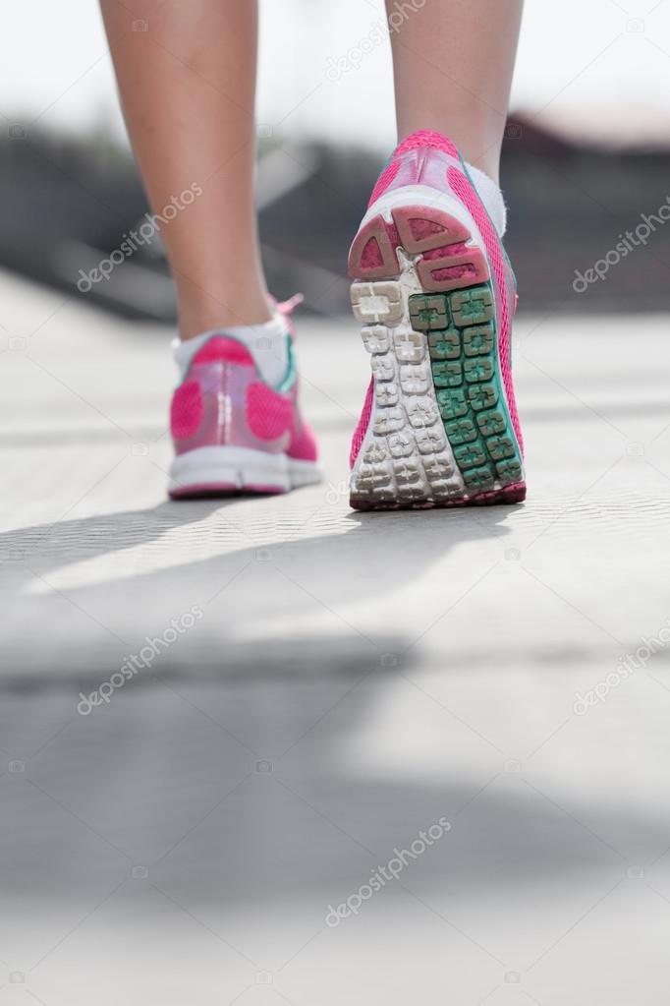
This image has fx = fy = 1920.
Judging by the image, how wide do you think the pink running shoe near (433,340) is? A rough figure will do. 78 mm
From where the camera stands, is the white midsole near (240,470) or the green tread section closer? the green tread section
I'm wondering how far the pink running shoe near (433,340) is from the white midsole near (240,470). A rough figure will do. 215 mm
